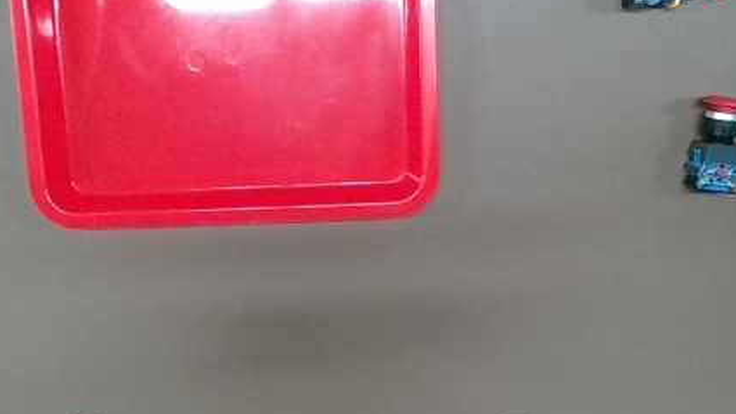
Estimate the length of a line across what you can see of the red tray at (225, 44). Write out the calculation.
True size ~ 33.0 cm
Edges: (17, 61), (436, 46)
Size in the image = sqrt((436 - 17)**2 + (61 - 46)**2) = 419 px
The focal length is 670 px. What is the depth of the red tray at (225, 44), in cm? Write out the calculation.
Depth = focal length * true size / size in the image = 670 * 33.0 / 419 = 52.8 cm
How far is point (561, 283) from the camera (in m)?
0.585
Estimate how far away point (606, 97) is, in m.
0.563
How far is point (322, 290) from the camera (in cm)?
58.4
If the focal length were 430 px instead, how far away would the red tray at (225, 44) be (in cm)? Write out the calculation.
Depth = focal length * true size / size in the image = 430 * 33.0 / 419 = 33.9 cm
